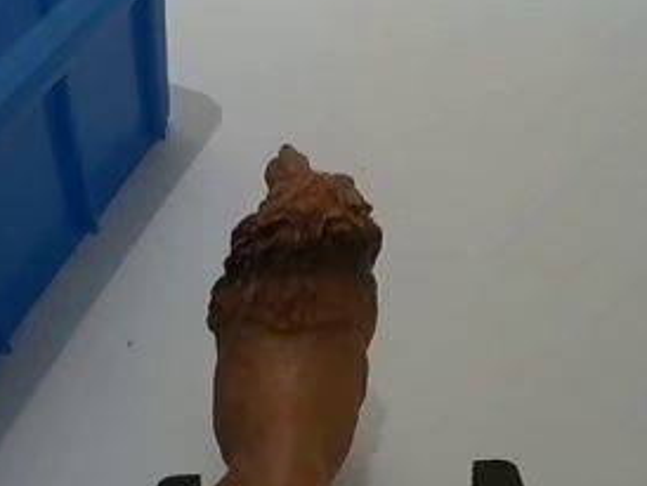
(1) What distance is the surface at 622,300 from the camera at?
Solution: Relative to the camera, the surface at 622,300 sits at a depth of 268 millimeters.
(2) If I'm looking through this camera, how far away is the surface at 416,126?
Solution: From where the picture was taken, the surface at 416,126 is about 320 millimeters away.
(3) How do the surface at 237,289 and the surface at 471,12 compare, which is closer to the camera?
Solution: Of the surface at 237,289 and the surface at 471,12, the one in front from the camera's view is the surface at 237,289.
